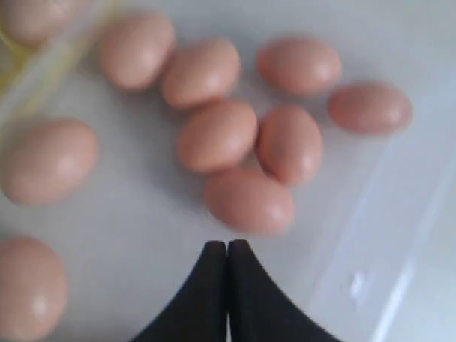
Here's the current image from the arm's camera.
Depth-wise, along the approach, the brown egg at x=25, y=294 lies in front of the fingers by 5 cm.
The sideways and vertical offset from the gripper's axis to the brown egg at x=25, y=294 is 10 cm to the left and 5 cm down.
